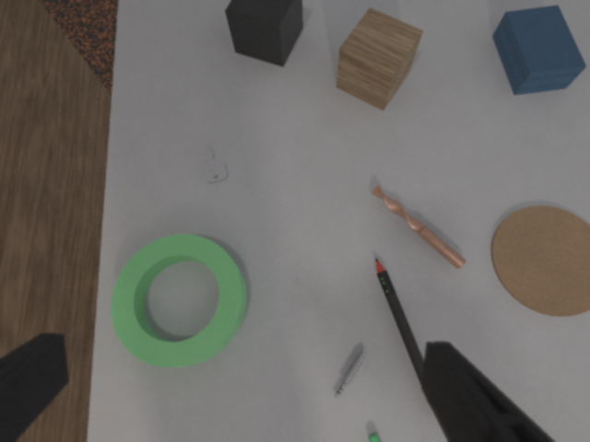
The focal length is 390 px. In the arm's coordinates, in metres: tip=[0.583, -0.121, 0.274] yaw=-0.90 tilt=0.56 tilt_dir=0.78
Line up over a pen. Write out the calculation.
Pen: at (401, 322)
Where the gripper would land: (293, 360)
Error right in the image ≈ 0.093 m
Error up in the image ≈ 0.033 m
Image right, in the arm's axes = (cos(yaw), sin(yaw)) = (cos(-0.90), sin(-0.90)) = (0.622, -0.783)
Image up, in the arm's axes = (-sin(yaw), cos(yaw)) = (0.783, 0.622)
Move = error right × image right + error up × image up = 0.093 × (0.622, -0.783) + 0.033 × (0.783, 0.622) = (0.084, -0.052) m
New position = tip + move = (0.583, -0.121) + (0.084, -0.052) = (0.667, -0.173) m
Length of the move = √(0.084² + (-0.052)²) = 0.099 m
Lined up before moving (within 0.02 m)? 0.099 ≥ 0.02, so no
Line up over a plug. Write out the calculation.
Plug: at (351, 372)
Where the gripper would land: (293, 360)
Error right in the image ≈ 0.049 m
Error up in the image ≈ -0.009 m
Image right, in the arm's axes = (cos(yaw), sin(yaw)) = (cos(-0.90), sin(-0.90)) = (0.622, -0.783)
Image up, in the arm's axes = (-sin(yaw), cos(yaw)) = (0.783, 0.622)
Move = error right × image right + error up × image up = 0.049 × (0.622, -0.783) + (-0.009) × (0.783, 0.622) = (0.023, -0.044) m
New position = tip + move = (0.583, -0.121) + (0.023, -0.044) = (0.606, -0.165) m
Length of the move = √(0.023² + (-0.044)²) = 0.050 m
Lined up before moving (within 0.02 m)? 0.050 ≥ 0.02, so no
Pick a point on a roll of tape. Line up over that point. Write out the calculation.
Roll of tape: at (137, 288)
Where the gripper would land: (293, 360)
Error right in the image ≈ -0.140 m
Error up in the image ≈ 0.058 m
Image right, in the arm's axes = (cos(yaw), sin(yaw)) = (cos(-0.90), sin(-0.90)) = (0.622, -0.783)
Image up, in the arm's axes = (-sin(yaw), cos(yaw)) = (0.783, 0.622)
Move = error right × image right + error up × image up = -0.140 × (0.622, -0.783) + 0.058 × (0.783, 0.622) = (-0.042, 0.146) m
New position = tip + move = (0.583, -0.121) + (-0.042, 0.146) = (0.541, 0.025) m
Length of the move = √((-0.042)² + 0.146²) = 0.152 m
Lined up before moving (within 0.02 m)? 0.152 ≥ 0.02, so no
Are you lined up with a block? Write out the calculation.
Block: at (376, 58)
Where the gripper would land: (293, 360)
Error right in the image ≈ 0.075 m
Error up in the image ≈ 0.275 m
Image right, in the arm's axes = (cos(yaw), sin(yaw)) = (cos(-0.90), sin(-0.90)) = (0.622, -0.783)
Image up, in the arm's axes = (-sin(yaw), cos(yaw)) = (0.783, 0.622)
Move = error right × image right + error up × image up = 0.075 × (0.622, -0.783) + 0.275 × (0.783, 0.622) = (0.262, 0.112) m
New position = tip + move = (0.583, -0.121) + (0.262, 0.112) = (0.845, -0.009) m
Length of the move = √(0.262² + 0.112²) = 0.285 m
Lined up (within 0.02 m)? 0.285 ≥ 0.02, so no
